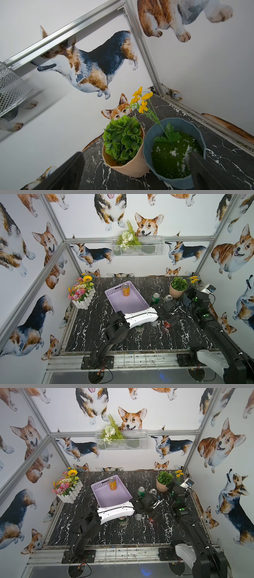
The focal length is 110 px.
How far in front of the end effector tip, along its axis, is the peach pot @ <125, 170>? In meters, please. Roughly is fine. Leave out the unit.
0.10

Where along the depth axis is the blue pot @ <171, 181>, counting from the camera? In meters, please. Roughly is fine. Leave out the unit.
0.20

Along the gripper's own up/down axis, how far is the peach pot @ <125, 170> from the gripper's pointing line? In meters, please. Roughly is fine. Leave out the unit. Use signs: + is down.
0.19

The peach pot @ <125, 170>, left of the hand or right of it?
left

